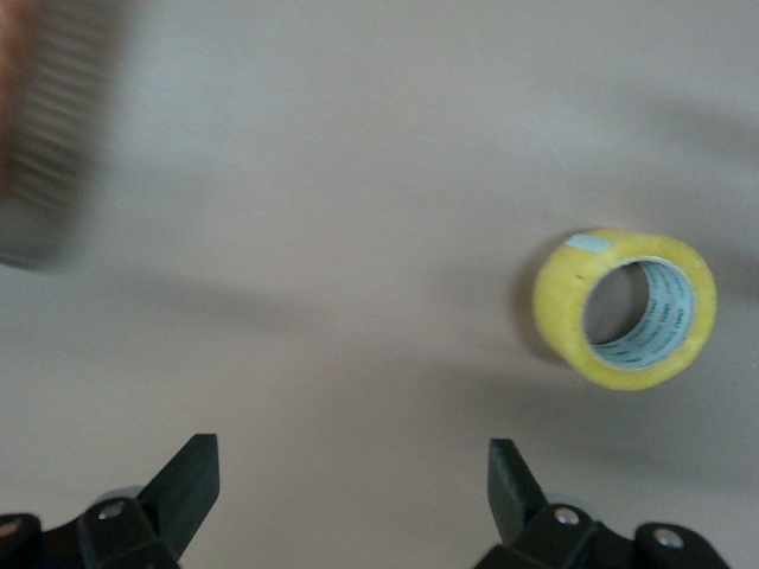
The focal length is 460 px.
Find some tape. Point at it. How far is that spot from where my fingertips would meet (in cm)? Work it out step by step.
Where the fingertips would meet: pixel (354, 463), depth: about 16.4 cm
Tape: pixel (662, 344), depth: about 33.3 cm
Ahead = object depth - fingertip depth = 33.3 - 16.4 = 16.9 cm
Right of the fingertips: about 21.4 cm
Down from the fingertips: about -2.2 cm
Distance = sqrt(ahead^2 + right^2 + down^2) = sqrt(16.9^2 + 21.4^2 + (-2.2)^2) = 27.4 cm
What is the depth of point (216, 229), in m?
0.330
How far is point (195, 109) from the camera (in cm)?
31.2
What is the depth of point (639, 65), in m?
0.321
